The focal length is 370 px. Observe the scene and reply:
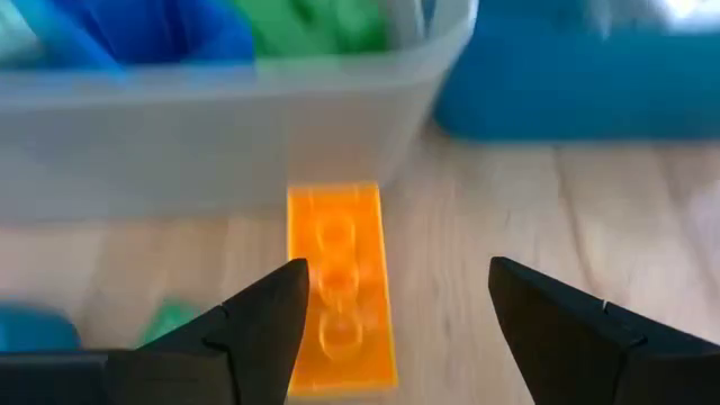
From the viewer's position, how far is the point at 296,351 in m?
0.092

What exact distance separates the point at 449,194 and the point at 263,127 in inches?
3.33

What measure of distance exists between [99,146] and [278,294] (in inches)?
2.59

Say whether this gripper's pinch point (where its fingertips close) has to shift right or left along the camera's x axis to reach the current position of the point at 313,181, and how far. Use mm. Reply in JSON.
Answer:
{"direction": "left", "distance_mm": 27}

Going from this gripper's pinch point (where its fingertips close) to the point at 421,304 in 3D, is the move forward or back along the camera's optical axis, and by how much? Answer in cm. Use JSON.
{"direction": "forward", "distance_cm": 2.5}

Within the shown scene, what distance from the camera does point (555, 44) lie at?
0.347 ft

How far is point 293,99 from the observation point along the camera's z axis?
0.089 m

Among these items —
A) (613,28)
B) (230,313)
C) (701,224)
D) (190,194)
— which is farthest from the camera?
(701,224)

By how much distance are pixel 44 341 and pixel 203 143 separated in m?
0.081

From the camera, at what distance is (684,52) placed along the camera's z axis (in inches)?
4.39

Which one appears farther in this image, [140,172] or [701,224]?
[701,224]

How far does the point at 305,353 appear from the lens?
0.351 ft

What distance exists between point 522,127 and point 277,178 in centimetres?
10.0

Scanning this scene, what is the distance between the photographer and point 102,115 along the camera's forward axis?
0.285 feet

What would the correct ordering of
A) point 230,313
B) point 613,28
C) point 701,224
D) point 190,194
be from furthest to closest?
1. point 701,224
2. point 190,194
3. point 613,28
4. point 230,313

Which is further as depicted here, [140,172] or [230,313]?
[140,172]

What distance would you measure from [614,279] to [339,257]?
0.109 meters

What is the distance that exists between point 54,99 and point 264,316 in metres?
0.069

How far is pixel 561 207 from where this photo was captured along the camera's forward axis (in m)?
0.152

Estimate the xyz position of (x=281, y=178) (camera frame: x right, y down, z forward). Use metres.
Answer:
(-0.028, -0.009, 0.124)

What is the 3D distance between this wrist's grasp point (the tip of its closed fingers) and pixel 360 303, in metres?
0.016

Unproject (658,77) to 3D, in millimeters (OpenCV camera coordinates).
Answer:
(100, -44, 122)

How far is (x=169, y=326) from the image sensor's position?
127 mm

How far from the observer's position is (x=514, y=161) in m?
0.160

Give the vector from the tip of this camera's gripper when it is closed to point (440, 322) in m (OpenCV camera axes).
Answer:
(0.018, 0.023, 0.023)

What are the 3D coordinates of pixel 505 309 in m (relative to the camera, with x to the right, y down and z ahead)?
(0.038, 0.027, 0.096)
